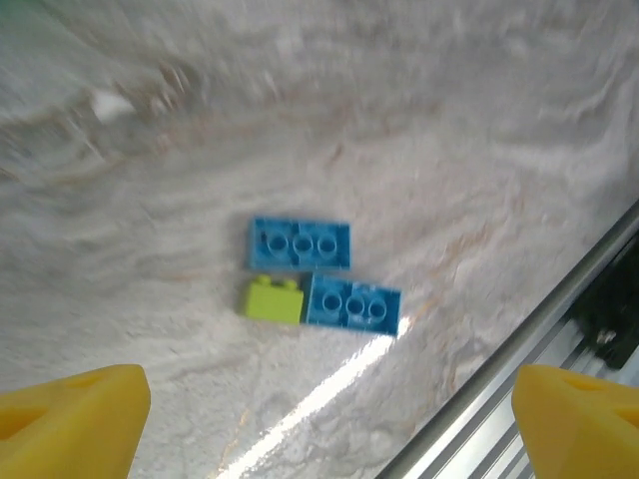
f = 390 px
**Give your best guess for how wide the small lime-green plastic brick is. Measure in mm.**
20 millimetres

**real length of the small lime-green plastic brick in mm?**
32 millimetres

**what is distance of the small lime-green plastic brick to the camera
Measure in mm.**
221 millimetres

